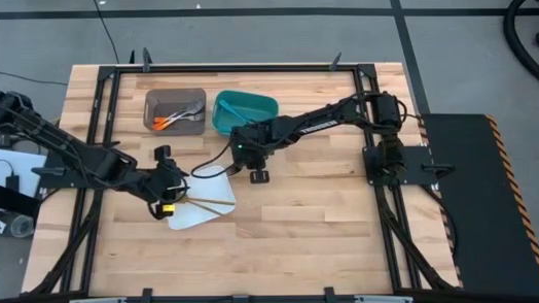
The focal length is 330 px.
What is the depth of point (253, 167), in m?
0.978
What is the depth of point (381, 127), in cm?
69.4
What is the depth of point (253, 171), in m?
0.949
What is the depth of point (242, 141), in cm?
85.7
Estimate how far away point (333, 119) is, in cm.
72.4
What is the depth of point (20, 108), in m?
0.728
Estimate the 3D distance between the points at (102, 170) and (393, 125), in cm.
63.4
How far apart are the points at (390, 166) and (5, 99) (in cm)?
97.0
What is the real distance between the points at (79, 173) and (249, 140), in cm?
47.8
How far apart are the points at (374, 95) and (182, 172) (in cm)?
52.0
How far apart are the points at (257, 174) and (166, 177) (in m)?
0.282
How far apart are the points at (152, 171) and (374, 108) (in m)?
0.536
